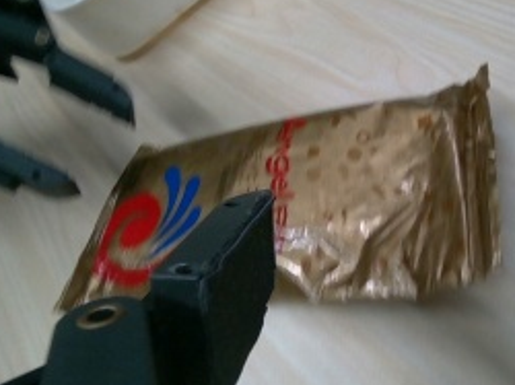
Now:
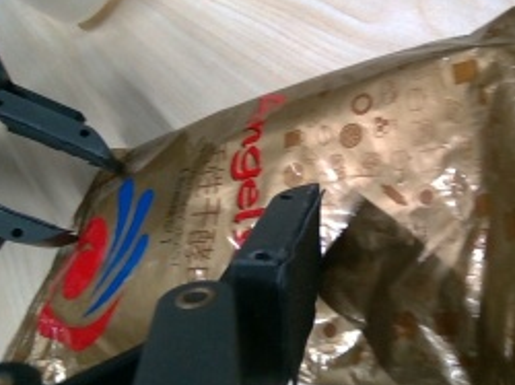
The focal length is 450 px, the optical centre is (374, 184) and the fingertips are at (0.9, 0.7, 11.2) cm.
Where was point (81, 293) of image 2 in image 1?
[139, 245]
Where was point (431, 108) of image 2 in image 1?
[403, 142]
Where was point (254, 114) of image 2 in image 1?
[281, 133]
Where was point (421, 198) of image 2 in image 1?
[394, 194]
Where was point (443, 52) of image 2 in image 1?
[412, 108]
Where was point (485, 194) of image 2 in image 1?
[430, 191]
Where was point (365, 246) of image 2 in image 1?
[359, 219]
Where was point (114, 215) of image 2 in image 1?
[164, 192]
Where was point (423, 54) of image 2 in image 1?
[400, 108]
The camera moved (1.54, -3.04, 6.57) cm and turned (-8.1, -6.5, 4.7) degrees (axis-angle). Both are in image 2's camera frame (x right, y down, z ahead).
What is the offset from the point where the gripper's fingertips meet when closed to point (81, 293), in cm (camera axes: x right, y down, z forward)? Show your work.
Match in image 1: (139, 245)
Lens distortion: small
With the camera's turn undone = (139, 245) rotated by (8.1, 6.5, -4.7) degrees = (206, 195)
Parallax in x = 206 - 81 = 125 px
Pixels from centre = 206 - 374 = -168 px
Depth = (focal length * move right - pixels from centre * move ahead) / parallax = (450 * 1.54 - (-168) * 6.57) / 125 = (693 - (-1103.76)) / 125 = 1796.76 / 125 = 14.4 cm
Right of the camera = (x - centre x) * depth / focal length = (81 - 374) * 14.4 / 450 = -9.4 cm
Down from the camera = (y - centre y) * depth / focal length = (293 - 184) * 14.4 / 450 = 3.5 cm
From the fingertips = (right, down, depth) - fingertips = (-9.4, 3.5, 14.4) - (0.9, 0.7, 11.2) = (-10.3, 2.8, 3.2) cm
If I closed now, would that point be between the fingertips? no
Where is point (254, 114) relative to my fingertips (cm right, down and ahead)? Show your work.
Match in image 1: (281, 133)
Lens distortion: small
With the camera's turn undone = (281, 133) rotated by (8.1, 6.5, -4.7) degrees = (325, 74)
Parallax in x = 325 - 254 = 71 px
Pixels from centre = 325 - 374 = -49 px
Depth = (focal length * move right - pixels from centre * move ahead) / parallax = (450 * 1.54 - (-49) * 6.57) / 71 = (693 - (-321.93)) / 71 = 1014.93 / 71 = 14.3 cm
Right of the camera = (x - centre x) * depth / focal length = (254 - 374) * 14.3 / 450 = -3.8 cm
Down from the camera = (y - centre y) * depth / focal length = (114 - 184) * 14.3 / 450 = -2.2 cm
From the fingertips = (right, down, depth) - fingertips = (-3.8, -2.2, 14.3) - (0.9, 0.7, 11.2) = (-4.7, -2.9, 3.1) cm
If I closed now, would that point be between the fingertips? no
